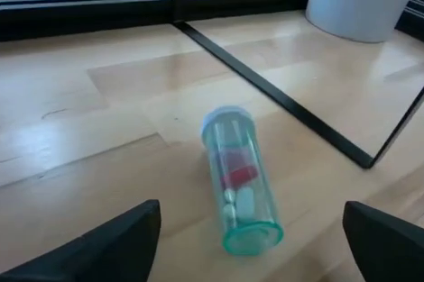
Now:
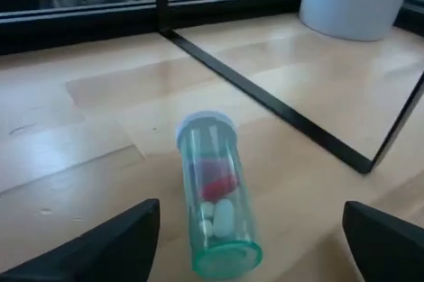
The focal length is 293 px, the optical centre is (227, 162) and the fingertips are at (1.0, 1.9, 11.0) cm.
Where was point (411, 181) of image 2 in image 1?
[407, 177]
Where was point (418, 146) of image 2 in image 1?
[414, 146]
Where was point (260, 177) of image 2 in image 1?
[272, 167]
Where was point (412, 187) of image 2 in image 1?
[408, 183]
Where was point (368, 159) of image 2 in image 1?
[370, 156]
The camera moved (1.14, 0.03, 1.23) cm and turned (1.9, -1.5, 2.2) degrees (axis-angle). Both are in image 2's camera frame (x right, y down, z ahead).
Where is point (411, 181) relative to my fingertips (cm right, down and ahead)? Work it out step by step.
Match in image 1: (407, 177)
Lens distortion: small
With the camera's turn undone = (407, 177) rotated by (-1.9, 1.5, -2.2) degrees = (419, 180)
Parallax in x = 419 - 411 = 8 px, too small to triangulate
Depth by eye ≈ 12.8 cm
Right of the camera = (x - centre x) × depth / focal length = (411 - 227) × 12.8 / 293 = 8.0 cm
Down from the camera = (y - centre y) × depth / focal length = (181 - 162) × 12.8 / 293 = 0.8 cm
From the fingertips = (right, down, depth) - fingertips = (8.0, 0.8, 12.8) - (1.0, 1.9, 11.0) = (7.0, -1.1, 1.8) cm
Would the fingertips close on that exact spot? no
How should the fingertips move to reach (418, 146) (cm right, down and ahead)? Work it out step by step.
Match in image 1: (414, 146)
Lens distortion: small
With the camera's turn undone = (414, 146) rotated by (-1.9, 1.5, -2.2) degrees = (424, 148)
Parallax in x = 424 - 418 = 6 px, too small to triangulate
Depth by eye ≈ 14.8 cm
Right of the camera = (x - centre x) × depth / focal length = (418 - 227) × 14.8 / 293 = 9.6 cm
Down from the camera = (y - centre y) × depth / focal length = (146 - 162) × 14.8 / 293 = -0.8 cm
From the fingertips = (right, down, depth) - fingertips = (9.6, -0.8, 14.8) - (1.0, 1.9, 11.0) = (8.6, -2.7, 3.8) cm
Would the fingertips close on that exact spot? no
